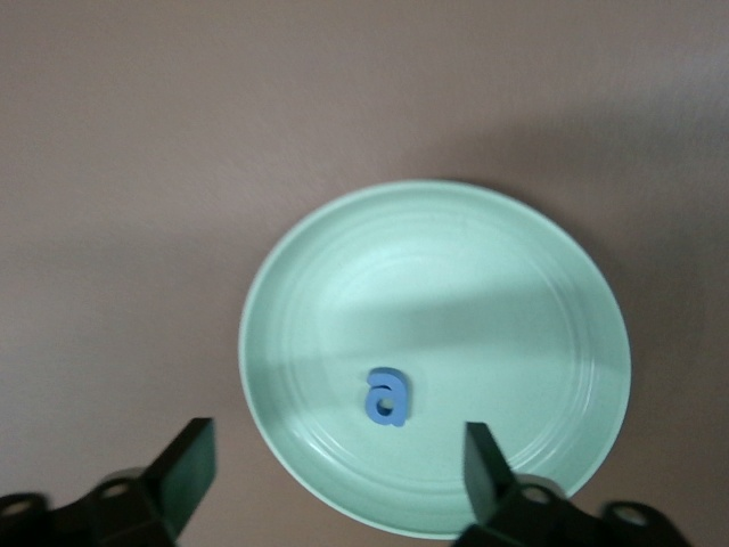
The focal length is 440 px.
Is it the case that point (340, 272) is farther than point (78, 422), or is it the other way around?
point (78, 422)

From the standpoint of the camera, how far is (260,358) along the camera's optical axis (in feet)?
0.826

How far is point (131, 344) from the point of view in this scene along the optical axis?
29.1 centimetres

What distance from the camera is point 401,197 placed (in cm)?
21.7

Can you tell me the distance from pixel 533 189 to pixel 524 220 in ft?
0.088

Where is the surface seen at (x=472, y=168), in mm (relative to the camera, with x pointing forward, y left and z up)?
(225, -53, 56)

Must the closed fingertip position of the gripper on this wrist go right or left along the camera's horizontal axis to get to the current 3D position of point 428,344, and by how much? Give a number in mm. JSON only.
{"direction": "right", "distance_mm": 44}

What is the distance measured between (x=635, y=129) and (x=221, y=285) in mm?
236

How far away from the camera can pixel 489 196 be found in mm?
202

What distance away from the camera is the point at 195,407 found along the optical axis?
29.3 cm

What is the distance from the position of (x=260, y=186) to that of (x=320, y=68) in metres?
0.070

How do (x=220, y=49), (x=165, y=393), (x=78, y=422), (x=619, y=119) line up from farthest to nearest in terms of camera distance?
(x=78, y=422) > (x=165, y=393) > (x=220, y=49) > (x=619, y=119)

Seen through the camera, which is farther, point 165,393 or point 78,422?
point 78,422

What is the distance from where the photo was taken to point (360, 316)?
0.250m

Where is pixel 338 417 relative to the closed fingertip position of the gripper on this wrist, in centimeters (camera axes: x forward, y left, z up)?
(10.2, 0.7, -2.2)

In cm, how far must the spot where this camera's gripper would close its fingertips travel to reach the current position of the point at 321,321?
9.9

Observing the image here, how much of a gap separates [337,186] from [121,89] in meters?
0.138

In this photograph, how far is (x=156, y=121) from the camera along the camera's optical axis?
0.822 ft

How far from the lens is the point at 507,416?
24.6 centimetres

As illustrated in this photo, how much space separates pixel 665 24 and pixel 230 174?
224mm

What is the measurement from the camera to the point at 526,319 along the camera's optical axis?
0.232 metres

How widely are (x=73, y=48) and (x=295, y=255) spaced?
0.176 metres

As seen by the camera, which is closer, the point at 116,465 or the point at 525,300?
the point at 525,300

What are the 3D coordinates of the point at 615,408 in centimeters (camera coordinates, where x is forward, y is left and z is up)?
(21.5, -12.2, -6.4)

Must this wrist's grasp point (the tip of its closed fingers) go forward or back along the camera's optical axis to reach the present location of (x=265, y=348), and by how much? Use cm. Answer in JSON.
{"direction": "forward", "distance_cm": 8.8}

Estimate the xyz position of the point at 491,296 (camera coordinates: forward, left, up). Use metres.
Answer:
(0.233, -0.065, -0.010)

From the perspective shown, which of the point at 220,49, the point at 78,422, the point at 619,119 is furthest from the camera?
the point at 78,422
